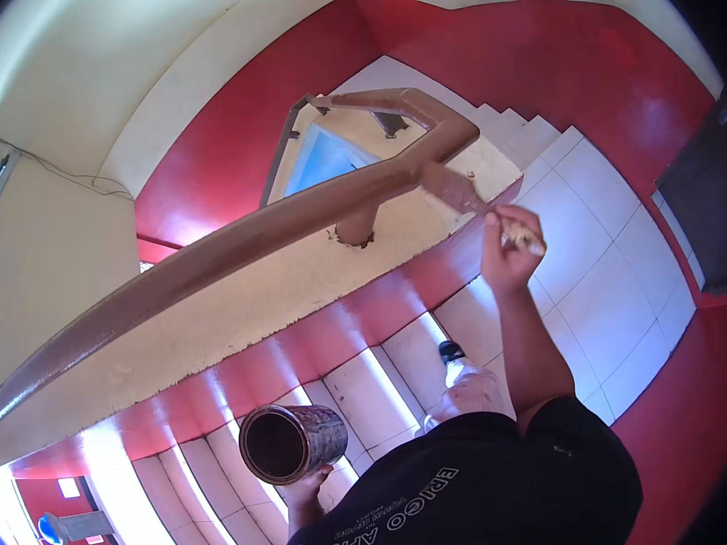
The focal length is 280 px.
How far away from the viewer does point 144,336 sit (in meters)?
0.340

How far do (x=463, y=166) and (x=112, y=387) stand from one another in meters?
0.739

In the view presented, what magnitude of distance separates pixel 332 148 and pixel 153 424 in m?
1.922

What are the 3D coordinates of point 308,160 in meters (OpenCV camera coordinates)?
(-0.378, -0.799, 1.851)

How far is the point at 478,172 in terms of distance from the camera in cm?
47.2

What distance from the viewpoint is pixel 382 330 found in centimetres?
128.9

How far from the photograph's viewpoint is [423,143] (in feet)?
1.199

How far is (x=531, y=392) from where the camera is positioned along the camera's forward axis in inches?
11.65

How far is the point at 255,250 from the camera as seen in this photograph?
0.305m

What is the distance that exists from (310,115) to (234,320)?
1574 mm

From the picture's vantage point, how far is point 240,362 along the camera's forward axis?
1206 mm

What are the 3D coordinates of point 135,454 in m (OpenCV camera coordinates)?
(-1.111, 0.914, 0.808)

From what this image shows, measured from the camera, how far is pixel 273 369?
3.986ft

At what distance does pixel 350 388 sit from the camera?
48.85 inches

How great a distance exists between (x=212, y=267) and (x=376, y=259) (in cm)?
24.6

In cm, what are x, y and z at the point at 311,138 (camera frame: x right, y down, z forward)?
(-32.9, -88.5, 166.9)
